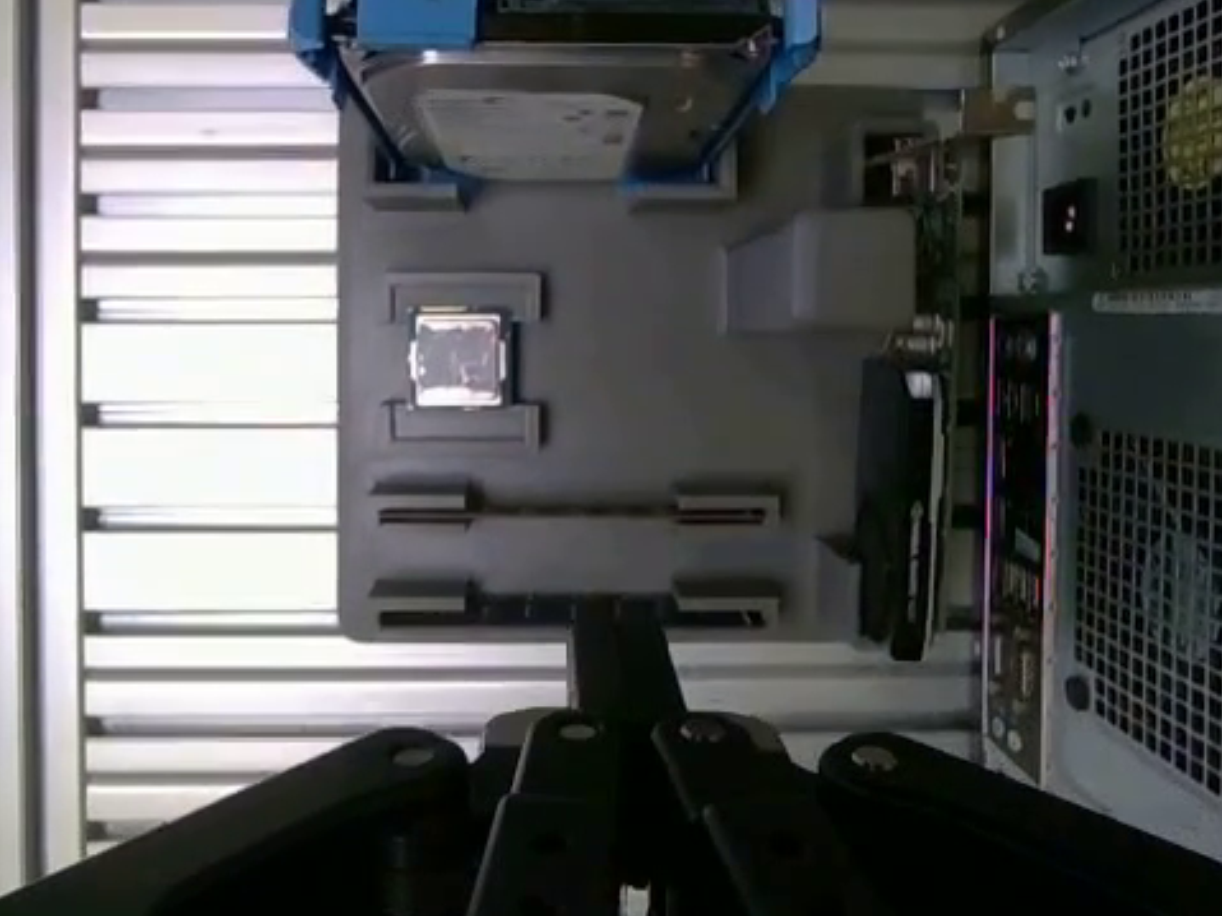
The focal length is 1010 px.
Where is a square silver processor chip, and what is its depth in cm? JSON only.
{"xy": [457, 348], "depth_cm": 35.7}
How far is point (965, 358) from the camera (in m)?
0.379
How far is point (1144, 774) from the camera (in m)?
0.276
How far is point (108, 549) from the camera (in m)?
0.376
